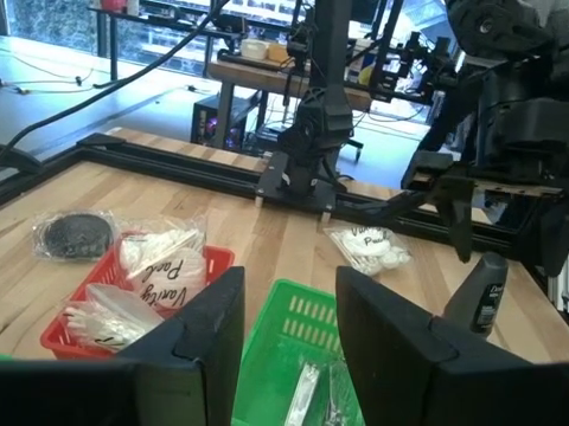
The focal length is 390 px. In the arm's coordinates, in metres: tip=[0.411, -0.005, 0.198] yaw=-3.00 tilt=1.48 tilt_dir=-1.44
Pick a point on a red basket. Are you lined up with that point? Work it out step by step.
Red basket: pixel (57, 341)
Spot straight below the gripper: below the picture
Offset right in the picture: about -0.128 m
Offset up in the picture: about 0.108 m
Picture right, in the arm's axes = (cos(yaw), sin(yaw)) = (cos(-3.00), sin(-3.00)) = (-0.990, -0.141)
Picture up, in the arm's axes = (-sin(yaw), cos(yaw)) = (0.141, -0.990)
Move = offset right * picture right + offset up * picture up = -0.128 * (-0.990, -0.141) + 0.108 * (0.141, -0.990) = (0.142, -0.089) m
Goal = tip + move = (0.411, -0.005) + (0.142, -0.089) = (0.553, -0.094) m
Distance to move = sqrt(0.142^2 + (-0.089)^2) = 0.168 m
Lined up (within 0.02 m)? 0.168 >= 0.02, so no
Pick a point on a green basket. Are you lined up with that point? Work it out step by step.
Green basket: pixel (294, 339)
Spot straight below the gripper: below the picture
Offset right in the picture: about 0.052 m
Offset up in the picture: about 0.189 m
Picture right, in the arm's axes = (cos(yaw), sin(yaw)) = (cos(-3.00), sin(-3.00)) = (-0.990, -0.141)
Picture up, in the arm's axes = (-sin(yaw), cos(yaw)) = (0.141, -0.990)
Move = offset right * picture right + offset up * picture up = 0.052 * (-0.990, -0.141) + 0.189 * (0.141, -0.990) = (-0.025, -0.194) m
Goal = tip + move = (0.411, -0.005) + (-0.025, -0.194) = (0.386, -0.199) m
Distance to move = sqrt((-0.025)^2 + (-0.194)^2) = 0.196 m
Lined up (within 0.02 m)? 0.196 >= 0.02, so no
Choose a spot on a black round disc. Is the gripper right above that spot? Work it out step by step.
Black round disc: pixel (77, 237)
Spot straight below the gripper: below the picture
Offset right in the picture: about -0.196 m
Offset up in the picture: about 0.296 m
Picture right, in the arm's axes = (cos(yaw), sin(yaw)) = (cos(-3.00), sin(-3.00)) = (-0.990, -0.141)
Picture up, in the arm's axes = (-sin(yaw), cos(yaw)) = (0.141, -0.990)
Move = offset right * picture right + offset up * picture up = -0.196 * (-0.990, -0.141) + 0.296 * (0.141, -0.990) = (0.236, -0.265) m
Goal = tip + move = (0.411, -0.005) + (0.236, -0.265) = (0.647, -0.270) m
Distance to move = sqrt(0.236^2 + (-0.265)^2) = 0.355 m
Lined up (within 0.02 m)? 0.355 >= 0.02, so no
